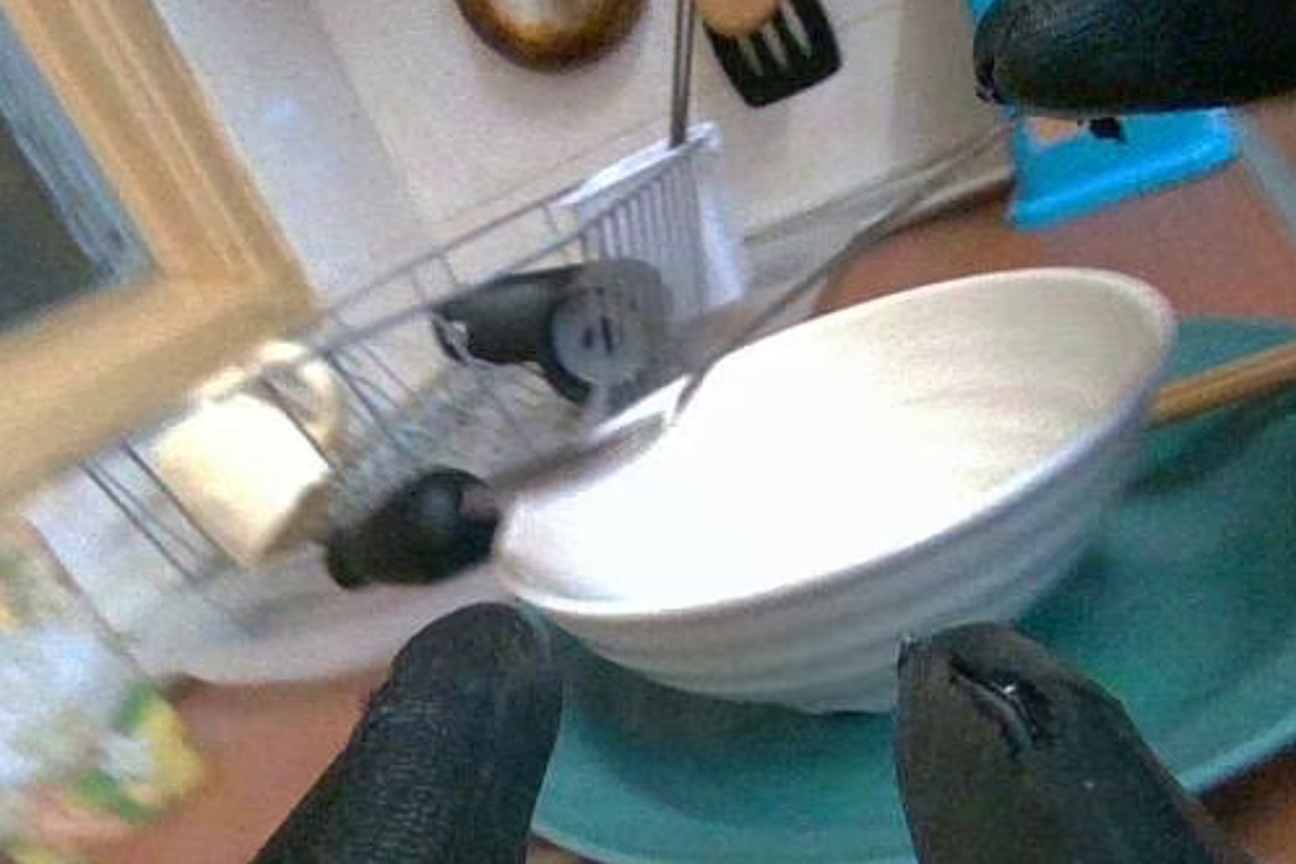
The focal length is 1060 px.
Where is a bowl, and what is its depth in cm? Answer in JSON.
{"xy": [893, 469], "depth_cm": 31.4}
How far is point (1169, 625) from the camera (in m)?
0.232
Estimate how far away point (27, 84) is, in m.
0.646
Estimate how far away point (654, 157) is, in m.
0.620
